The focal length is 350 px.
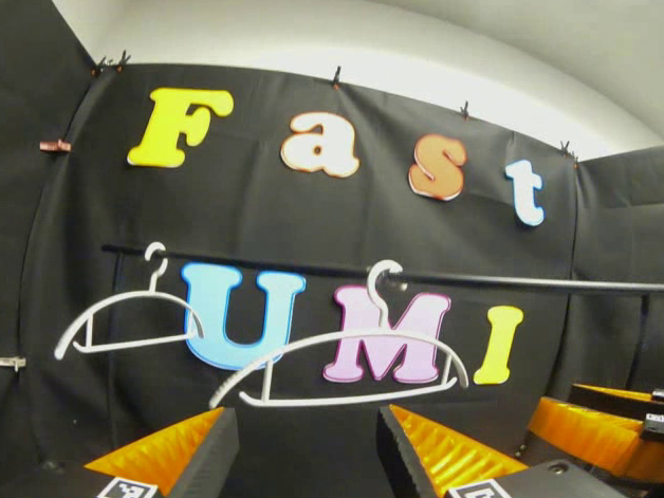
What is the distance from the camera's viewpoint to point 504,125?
113.2cm

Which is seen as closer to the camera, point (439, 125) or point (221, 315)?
point (221, 315)

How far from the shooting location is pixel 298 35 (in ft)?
4.89

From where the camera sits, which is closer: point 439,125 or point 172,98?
point 172,98

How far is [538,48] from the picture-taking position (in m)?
1.54

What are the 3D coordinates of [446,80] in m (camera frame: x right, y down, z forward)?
(0.619, -1.005, 1.511)

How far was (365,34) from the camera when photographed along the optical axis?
1.55 meters

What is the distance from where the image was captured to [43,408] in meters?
0.58

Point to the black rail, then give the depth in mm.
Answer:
(513, 281), 353 mm

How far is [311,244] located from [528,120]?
1.48m

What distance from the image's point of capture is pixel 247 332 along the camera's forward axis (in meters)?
0.77

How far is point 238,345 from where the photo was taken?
75.6 cm

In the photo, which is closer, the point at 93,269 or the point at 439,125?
the point at 93,269

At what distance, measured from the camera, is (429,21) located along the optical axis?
164.7cm

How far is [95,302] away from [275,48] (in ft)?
5.12

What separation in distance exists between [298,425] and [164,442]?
76.8 centimetres

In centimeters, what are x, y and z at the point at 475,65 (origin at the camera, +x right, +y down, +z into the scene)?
(84.1, -119.7, 154.8)

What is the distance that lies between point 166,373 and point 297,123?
86.9cm
